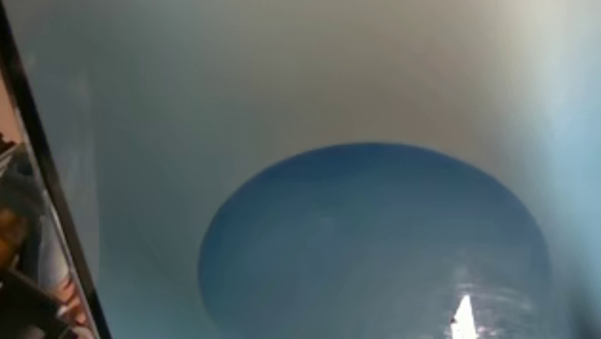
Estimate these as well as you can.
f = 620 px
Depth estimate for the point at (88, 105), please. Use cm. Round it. 7 centimeters
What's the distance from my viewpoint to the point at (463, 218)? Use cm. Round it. 7 centimeters
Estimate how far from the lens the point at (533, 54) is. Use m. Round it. 0.06 meters
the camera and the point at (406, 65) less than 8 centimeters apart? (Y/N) Y
